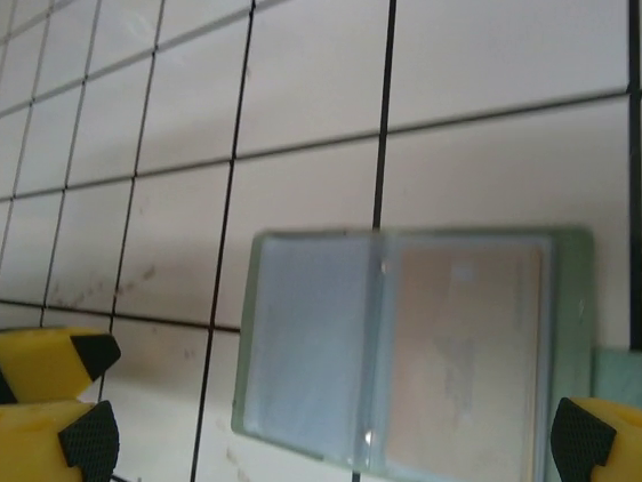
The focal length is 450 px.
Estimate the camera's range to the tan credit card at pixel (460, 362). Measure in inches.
About 6.6 in
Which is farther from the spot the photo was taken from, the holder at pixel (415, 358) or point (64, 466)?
The holder at pixel (415, 358)
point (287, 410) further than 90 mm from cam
Yes
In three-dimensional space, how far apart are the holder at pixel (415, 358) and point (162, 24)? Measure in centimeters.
About 31.3 cm
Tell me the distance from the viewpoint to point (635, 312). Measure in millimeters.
About 147 mm
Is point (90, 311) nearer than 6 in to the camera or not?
No
